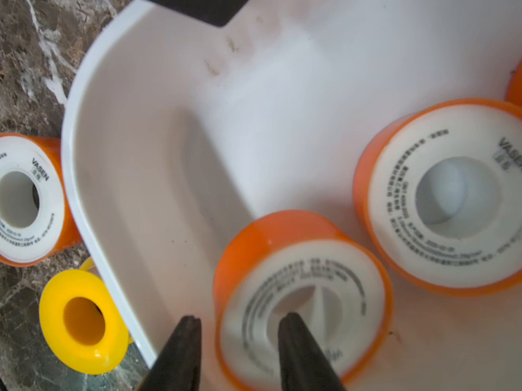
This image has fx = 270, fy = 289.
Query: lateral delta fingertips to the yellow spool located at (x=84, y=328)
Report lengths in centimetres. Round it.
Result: left by 9
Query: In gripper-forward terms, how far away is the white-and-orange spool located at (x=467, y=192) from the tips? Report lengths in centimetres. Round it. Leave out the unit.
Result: 4
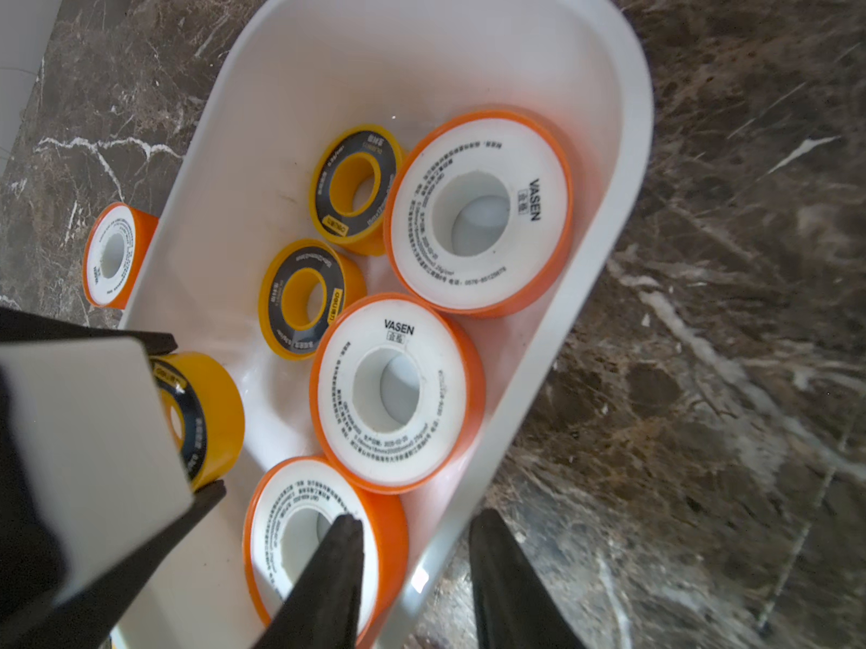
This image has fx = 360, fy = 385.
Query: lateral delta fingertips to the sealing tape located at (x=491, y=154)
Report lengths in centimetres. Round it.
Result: right by 3
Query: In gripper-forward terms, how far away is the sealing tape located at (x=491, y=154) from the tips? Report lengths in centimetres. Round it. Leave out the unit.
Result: 8
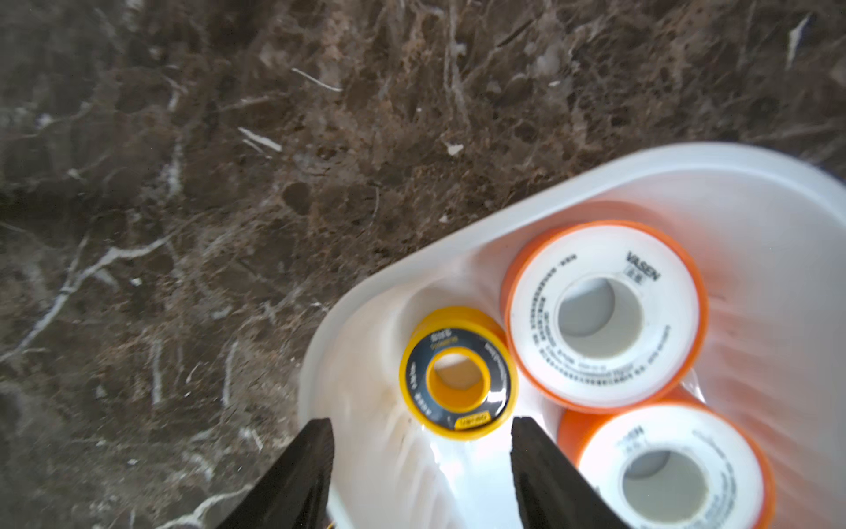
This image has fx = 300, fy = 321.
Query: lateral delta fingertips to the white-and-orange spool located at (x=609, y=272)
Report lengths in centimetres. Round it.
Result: right by 7
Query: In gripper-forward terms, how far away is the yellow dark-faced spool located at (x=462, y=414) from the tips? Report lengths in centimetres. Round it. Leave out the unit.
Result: 3
